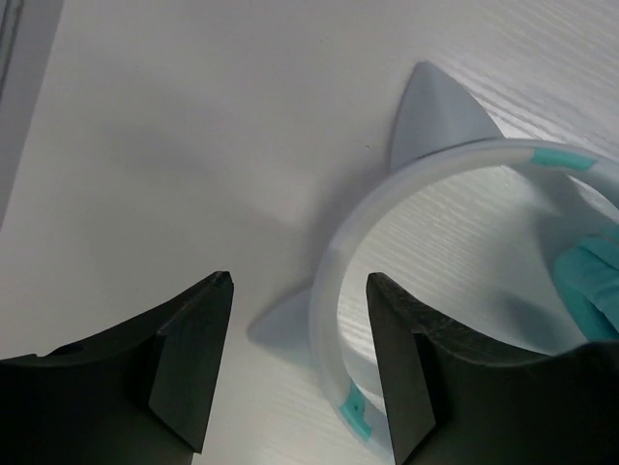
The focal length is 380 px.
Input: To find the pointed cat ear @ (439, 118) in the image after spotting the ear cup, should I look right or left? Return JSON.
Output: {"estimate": "left"}
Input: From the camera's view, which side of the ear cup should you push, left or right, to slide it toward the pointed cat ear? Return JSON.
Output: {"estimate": "right"}
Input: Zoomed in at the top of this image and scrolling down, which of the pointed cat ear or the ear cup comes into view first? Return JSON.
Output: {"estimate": "the pointed cat ear"}
